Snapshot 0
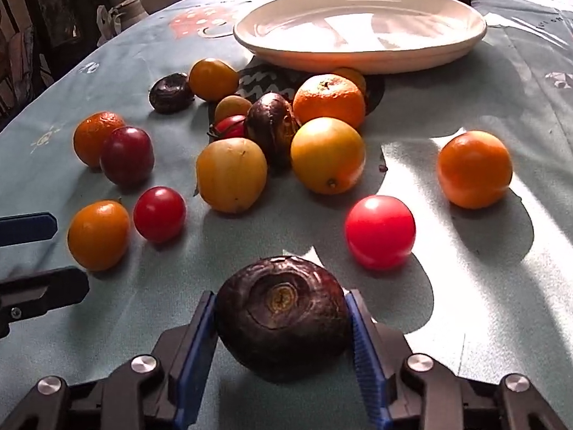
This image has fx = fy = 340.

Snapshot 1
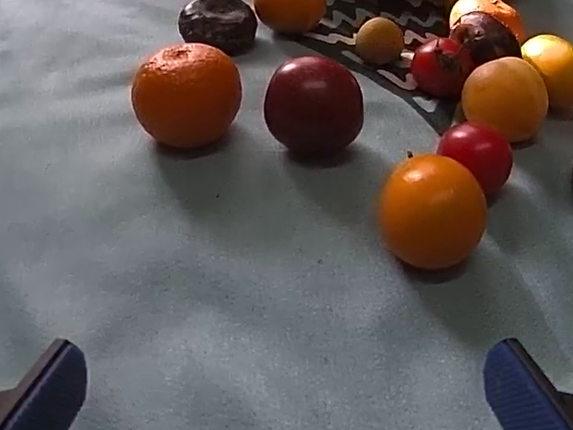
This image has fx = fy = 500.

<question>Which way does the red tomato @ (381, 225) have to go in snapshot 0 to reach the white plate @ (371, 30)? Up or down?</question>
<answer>up</answer>
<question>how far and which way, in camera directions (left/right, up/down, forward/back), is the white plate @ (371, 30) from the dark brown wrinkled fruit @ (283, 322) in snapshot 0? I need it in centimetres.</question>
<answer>right 9.4 cm, then up 23.0 cm, then forward 21.3 cm</answer>
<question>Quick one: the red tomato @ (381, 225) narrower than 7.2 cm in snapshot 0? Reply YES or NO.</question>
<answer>YES</answer>
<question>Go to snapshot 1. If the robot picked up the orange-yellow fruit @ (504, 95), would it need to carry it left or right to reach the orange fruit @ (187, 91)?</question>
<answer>left</answer>
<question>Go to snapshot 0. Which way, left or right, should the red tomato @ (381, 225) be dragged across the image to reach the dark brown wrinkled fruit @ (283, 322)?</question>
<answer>left</answer>
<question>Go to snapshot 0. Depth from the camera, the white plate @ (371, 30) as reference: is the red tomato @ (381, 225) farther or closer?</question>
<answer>closer</answer>
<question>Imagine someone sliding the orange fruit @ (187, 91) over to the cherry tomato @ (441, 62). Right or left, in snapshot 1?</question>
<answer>right</answer>
